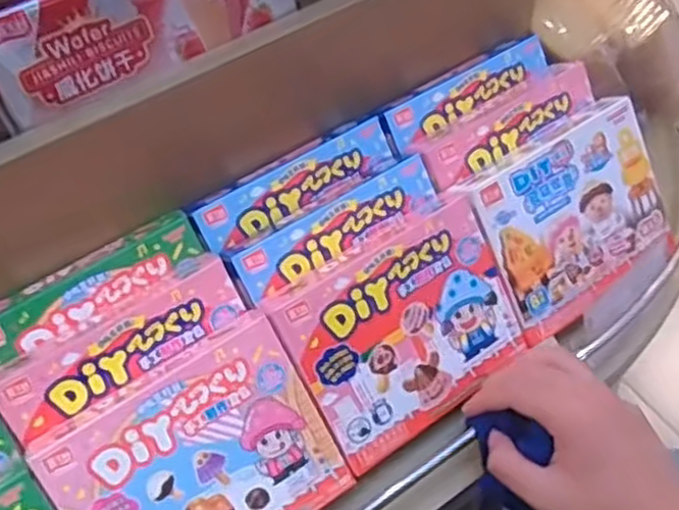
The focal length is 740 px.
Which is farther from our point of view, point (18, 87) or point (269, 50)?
point (269, 50)

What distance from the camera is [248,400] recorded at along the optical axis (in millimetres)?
442

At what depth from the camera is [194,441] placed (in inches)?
16.99

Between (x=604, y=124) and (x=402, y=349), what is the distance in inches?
8.71

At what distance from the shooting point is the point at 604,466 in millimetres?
424

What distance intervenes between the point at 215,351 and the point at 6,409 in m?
0.121

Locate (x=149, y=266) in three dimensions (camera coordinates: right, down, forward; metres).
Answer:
(-0.122, 0.008, 0.479)

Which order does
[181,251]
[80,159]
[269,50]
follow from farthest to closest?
[269,50]
[80,159]
[181,251]

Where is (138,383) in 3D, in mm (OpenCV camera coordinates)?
(-120, 76, 445)

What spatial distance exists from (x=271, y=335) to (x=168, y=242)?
96 millimetres

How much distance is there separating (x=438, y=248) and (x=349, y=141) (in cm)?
10.4

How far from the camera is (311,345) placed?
455 mm

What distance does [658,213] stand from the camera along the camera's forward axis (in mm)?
559

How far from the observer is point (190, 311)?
459 millimetres

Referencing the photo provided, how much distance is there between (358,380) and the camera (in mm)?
470

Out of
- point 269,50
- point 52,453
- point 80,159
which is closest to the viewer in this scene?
point 52,453

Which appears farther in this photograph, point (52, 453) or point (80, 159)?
point (80, 159)

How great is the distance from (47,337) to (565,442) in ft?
1.048

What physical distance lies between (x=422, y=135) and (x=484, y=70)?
7.3 cm

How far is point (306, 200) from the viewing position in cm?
51.7

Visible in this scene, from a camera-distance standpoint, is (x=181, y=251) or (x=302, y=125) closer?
(x=181, y=251)

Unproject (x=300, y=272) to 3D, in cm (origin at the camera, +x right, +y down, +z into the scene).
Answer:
(-2.6, 1.2, 48.4)

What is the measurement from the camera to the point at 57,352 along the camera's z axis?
0.439 meters
